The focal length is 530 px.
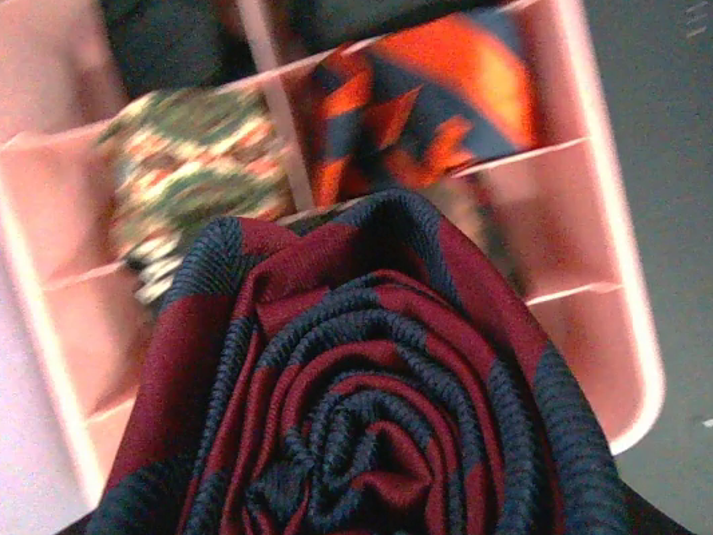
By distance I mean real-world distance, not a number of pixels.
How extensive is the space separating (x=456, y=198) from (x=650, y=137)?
0.14 meters

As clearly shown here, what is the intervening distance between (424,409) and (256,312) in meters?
0.03

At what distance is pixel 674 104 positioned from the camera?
0.874 feet

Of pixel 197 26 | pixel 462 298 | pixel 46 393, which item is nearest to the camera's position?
pixel 462 298

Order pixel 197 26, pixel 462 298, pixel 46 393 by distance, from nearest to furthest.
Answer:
pixel 462 298, pixel 197 26, pixel 46 393

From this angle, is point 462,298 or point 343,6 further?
point 343,6

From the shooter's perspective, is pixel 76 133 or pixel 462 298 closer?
pixel 462 298

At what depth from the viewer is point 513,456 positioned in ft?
0.21

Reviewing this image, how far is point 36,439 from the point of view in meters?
0.25

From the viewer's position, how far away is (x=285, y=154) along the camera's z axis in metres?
0.22

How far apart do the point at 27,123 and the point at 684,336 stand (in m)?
0.34

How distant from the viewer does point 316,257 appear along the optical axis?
88 mm

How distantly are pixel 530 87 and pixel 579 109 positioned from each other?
0.99 inches

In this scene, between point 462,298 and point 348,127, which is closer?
point 462,298

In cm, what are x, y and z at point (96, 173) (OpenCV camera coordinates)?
(-12.1, -4.4, 24.7)

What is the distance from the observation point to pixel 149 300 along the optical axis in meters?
0.21

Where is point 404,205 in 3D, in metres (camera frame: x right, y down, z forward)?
(0.008, -0.010, 0.088)

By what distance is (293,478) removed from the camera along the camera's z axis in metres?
0.07

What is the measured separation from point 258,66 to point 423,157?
0.08 metres

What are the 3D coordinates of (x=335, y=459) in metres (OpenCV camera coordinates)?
(-0.003, 0.026, 0.073)

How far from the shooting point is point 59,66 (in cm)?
23.9

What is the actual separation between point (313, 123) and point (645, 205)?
0.610ft

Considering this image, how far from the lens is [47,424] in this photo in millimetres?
259
